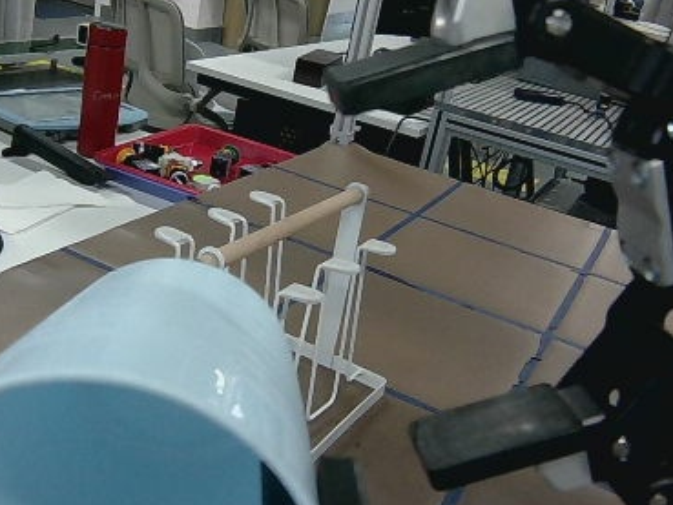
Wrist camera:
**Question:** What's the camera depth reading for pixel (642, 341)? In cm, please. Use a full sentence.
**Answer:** The camera's distance to pixel (642, 341) comes out to 21.0 centimeters.

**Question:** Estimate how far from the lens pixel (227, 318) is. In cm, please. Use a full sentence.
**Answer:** The picture puts pixel (227, 318) at a depth of 17.3 centimeters.

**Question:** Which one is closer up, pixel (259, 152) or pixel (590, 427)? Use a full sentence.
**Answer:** Between pixel (590, 427) and pixel (259, 152), the nearer to the camera turns out to be pixel (590, 427).

